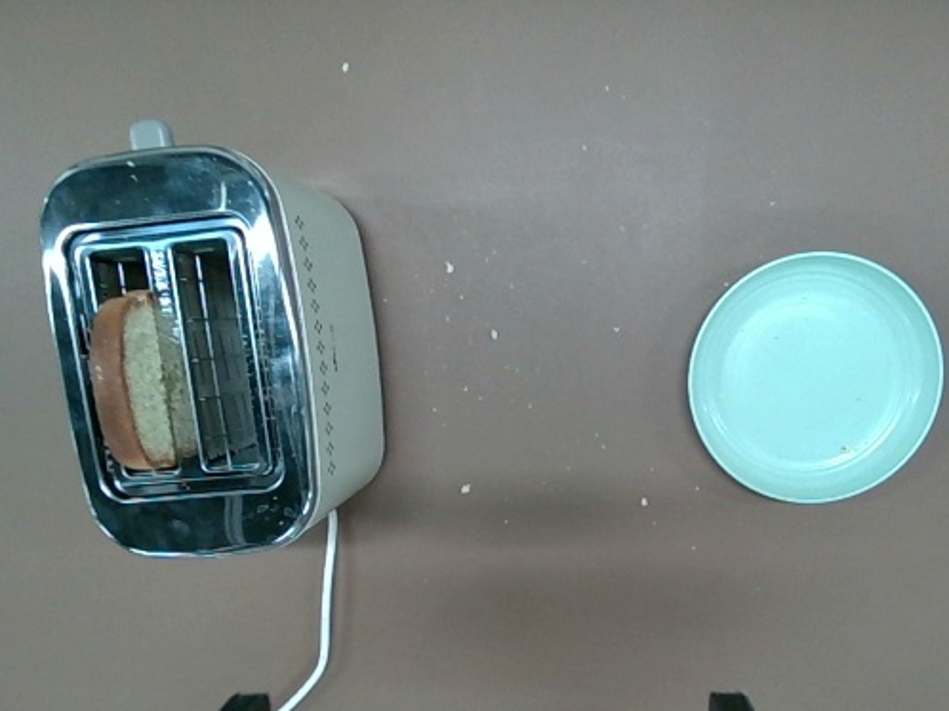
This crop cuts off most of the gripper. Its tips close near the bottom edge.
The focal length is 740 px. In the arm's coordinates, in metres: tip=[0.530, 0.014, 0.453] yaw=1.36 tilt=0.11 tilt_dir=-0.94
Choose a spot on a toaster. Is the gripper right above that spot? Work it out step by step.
Toaster: pixel (248, 258)
Spot straight below the gripper: (569, 409)
Error right in the image ~ -0.178 m
Error up in the image ~ 0.117 m
Image right, in the arm's axes = (cos(yaw), sin(yaw)) = (cos(1.36), sin(1.36)) = (0.209, 0.978)
Image up, in the arm's axes = (-sin(yaw), cos(yaw)) = (-0.978, 0.209)
Move = error right * image right + error up * image up = -0.178 * (0.209, 0.978) + 0.117 * (-0.978, 0.209) = (-0.152, -0.150) m
New position = tip + move = (0.530, 0.014) + (-0.152, -0.150) = (0.378, -0.136) m
Length of the move = sqrt((-0.152)**2 + (-0.150)**2) = 0.214 m
Lined up (within 0.02 m)? 0.214 >= 0.02, so no
